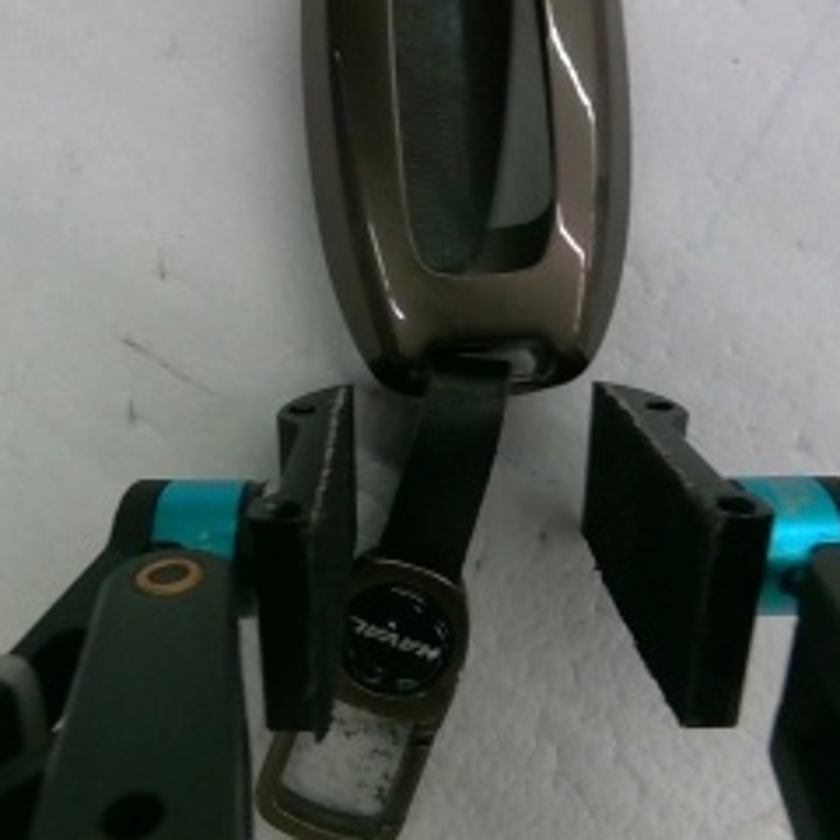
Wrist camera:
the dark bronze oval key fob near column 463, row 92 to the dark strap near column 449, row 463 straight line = 2 in
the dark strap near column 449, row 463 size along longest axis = 1 in
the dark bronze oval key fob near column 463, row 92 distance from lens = 4 in
